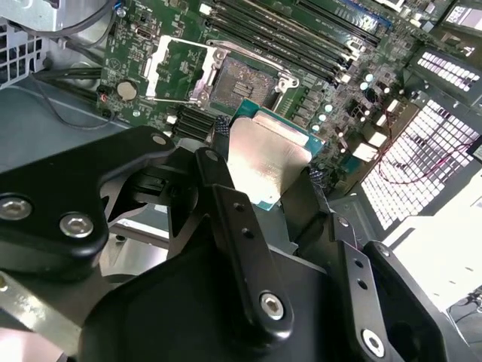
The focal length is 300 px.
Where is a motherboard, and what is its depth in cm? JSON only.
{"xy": [320, 63], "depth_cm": 29.9}
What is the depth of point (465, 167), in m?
0.216
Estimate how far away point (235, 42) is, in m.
0.291
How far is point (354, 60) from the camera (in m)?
0.288
